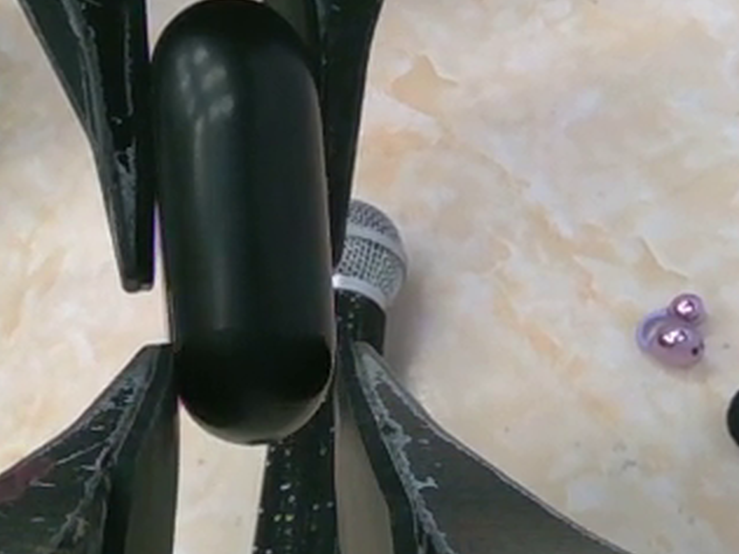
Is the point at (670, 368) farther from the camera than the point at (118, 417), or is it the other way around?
the point at (670, 368)
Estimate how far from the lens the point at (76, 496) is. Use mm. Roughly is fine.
around 87 millimetres
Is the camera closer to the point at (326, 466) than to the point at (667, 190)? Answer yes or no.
yes
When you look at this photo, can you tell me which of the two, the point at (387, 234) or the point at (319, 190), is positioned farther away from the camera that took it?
the point at (387, 234)
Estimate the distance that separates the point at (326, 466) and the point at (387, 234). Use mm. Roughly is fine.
around 96 millimetres
